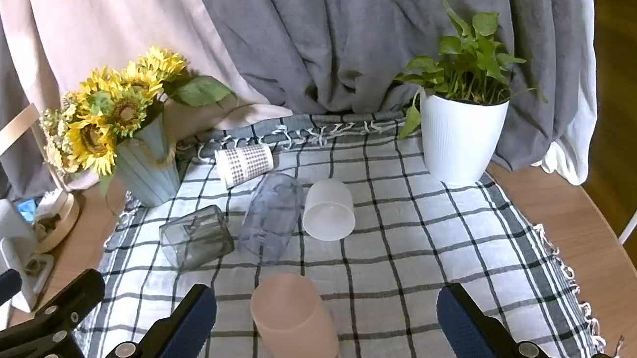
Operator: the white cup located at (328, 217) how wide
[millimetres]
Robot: 62
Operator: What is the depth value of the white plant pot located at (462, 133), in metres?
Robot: 0.392
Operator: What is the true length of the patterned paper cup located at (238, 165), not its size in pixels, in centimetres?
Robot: 10.0
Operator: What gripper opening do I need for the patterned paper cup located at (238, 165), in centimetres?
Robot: 5.9
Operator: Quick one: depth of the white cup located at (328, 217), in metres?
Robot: 0.396
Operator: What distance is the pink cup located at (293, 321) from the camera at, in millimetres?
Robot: 226
